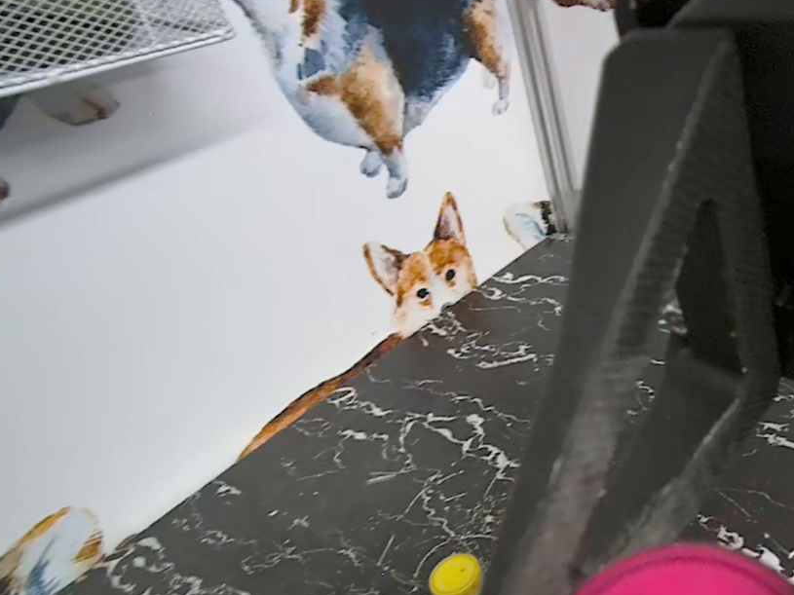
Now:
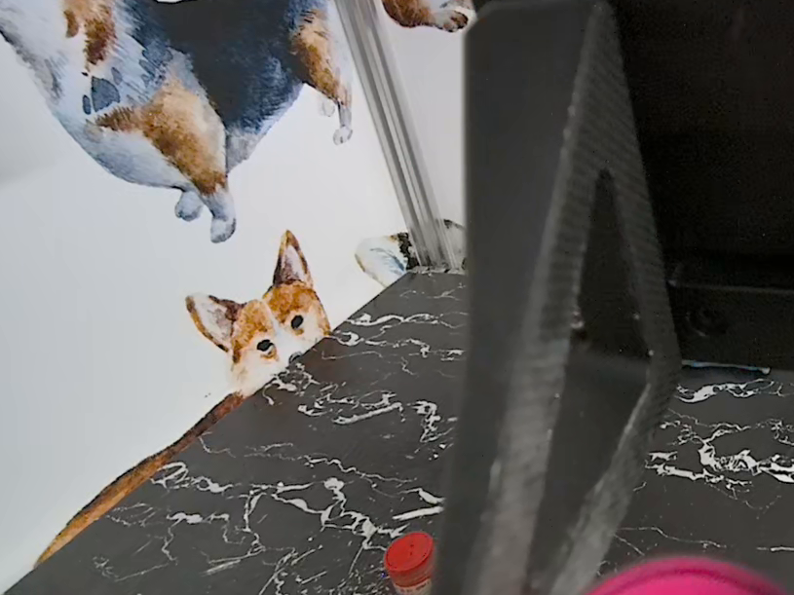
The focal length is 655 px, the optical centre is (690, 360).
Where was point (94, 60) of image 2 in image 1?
[308, 33]
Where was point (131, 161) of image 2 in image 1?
[330, 122]
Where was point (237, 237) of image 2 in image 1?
[407, 194]
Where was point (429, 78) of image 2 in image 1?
[578, 56]
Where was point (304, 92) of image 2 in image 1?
[471, 66]
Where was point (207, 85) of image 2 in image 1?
[393, 57]
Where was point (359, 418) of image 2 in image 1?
[499, 364]
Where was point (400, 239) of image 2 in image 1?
[542, 206]
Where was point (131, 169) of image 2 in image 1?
[329, 129]
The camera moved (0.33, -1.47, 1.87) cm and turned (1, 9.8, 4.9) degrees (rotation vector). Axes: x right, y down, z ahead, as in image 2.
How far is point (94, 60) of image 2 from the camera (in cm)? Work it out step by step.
Same point in image 1: (308, 33)
Lens distortion: small, but non-square pixels can throw off triangulation
Depth by eye ≈ 56.6 cm
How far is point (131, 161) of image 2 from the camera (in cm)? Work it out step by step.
Same point in image 1: (330, 122)
Lens distortion: small, but non-square pixels can throw off triangulation
Depth by eye ≈ 60.0 cm
